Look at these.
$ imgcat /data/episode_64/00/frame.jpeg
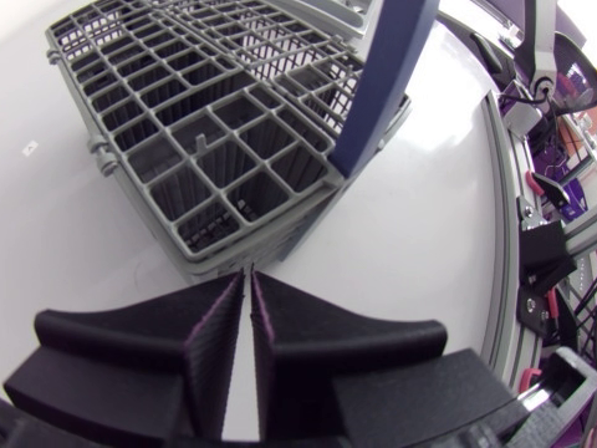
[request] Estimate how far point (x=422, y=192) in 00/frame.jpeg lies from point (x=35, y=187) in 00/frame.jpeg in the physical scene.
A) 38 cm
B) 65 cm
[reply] A)
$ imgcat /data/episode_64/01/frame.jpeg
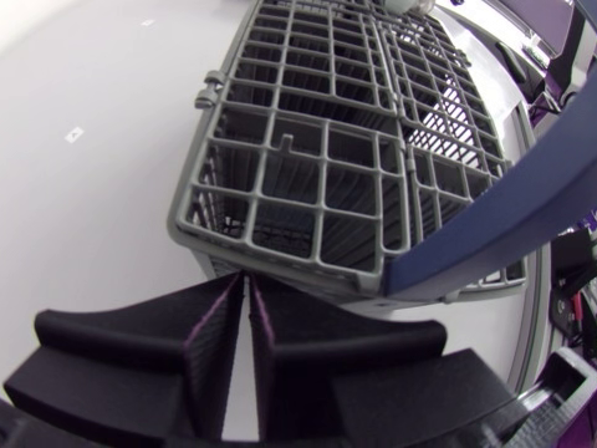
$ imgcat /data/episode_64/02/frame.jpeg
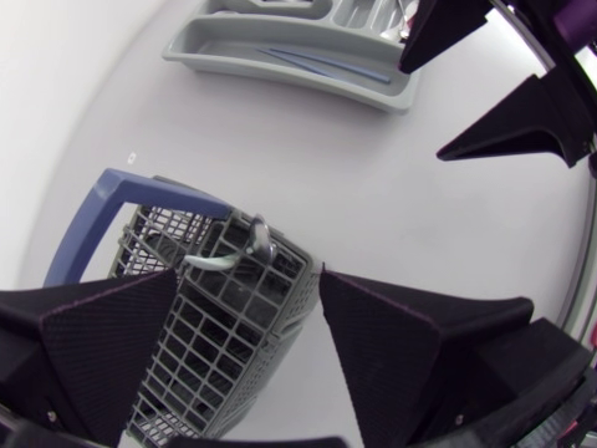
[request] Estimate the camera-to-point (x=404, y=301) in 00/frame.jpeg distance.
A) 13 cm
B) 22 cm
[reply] B)
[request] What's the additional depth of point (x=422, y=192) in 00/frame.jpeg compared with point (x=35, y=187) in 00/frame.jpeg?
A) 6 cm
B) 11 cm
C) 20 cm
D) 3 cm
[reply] B)
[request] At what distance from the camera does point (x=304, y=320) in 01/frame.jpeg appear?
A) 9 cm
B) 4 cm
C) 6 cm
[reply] C)
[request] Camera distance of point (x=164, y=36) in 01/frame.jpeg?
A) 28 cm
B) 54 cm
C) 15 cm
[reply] A)
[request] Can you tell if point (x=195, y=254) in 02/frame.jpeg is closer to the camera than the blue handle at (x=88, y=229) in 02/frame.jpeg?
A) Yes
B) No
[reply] B)
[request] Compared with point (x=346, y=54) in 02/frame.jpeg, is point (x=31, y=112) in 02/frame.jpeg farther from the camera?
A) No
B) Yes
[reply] B)
